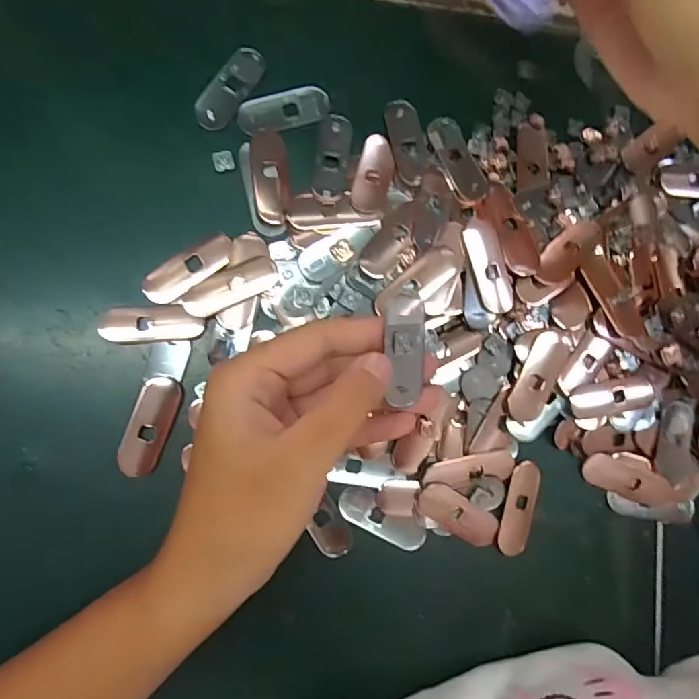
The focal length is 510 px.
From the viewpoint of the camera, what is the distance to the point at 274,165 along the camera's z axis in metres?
0.272

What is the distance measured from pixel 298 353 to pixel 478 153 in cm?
16.7

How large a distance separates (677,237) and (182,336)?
279mm

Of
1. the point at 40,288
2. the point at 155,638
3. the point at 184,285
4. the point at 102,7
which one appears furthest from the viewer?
the point at 40,288

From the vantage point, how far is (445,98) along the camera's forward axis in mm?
286

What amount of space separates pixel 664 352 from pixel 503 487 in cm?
11.3

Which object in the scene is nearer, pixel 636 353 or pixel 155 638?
pixel 155 638

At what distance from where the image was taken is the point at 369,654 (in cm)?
27.7

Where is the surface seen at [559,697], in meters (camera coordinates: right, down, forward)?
(0.096, 0.159, 0.234)

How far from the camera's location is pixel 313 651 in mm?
269

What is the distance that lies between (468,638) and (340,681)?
74 millimetres

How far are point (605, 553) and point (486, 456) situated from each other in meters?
0.092

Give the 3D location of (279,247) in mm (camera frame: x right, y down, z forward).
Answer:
(-37, -54, 271)

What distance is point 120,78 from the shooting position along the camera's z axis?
0.373 m

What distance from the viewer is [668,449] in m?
0.286

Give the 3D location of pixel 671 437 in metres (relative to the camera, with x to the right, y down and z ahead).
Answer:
(0.179, 0.049, 0.285)

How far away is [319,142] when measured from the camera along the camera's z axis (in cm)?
27.7

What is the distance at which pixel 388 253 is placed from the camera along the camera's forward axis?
27.0 cm

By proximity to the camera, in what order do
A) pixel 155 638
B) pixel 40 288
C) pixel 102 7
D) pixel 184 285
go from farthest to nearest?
pixel 40 288 → pixel 102 7 → pixel 184 285 → pixel 155 638

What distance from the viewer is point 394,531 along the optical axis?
26.9 centimetres

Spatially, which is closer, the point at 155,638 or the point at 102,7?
the point at 155,638

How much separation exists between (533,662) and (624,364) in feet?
0.529
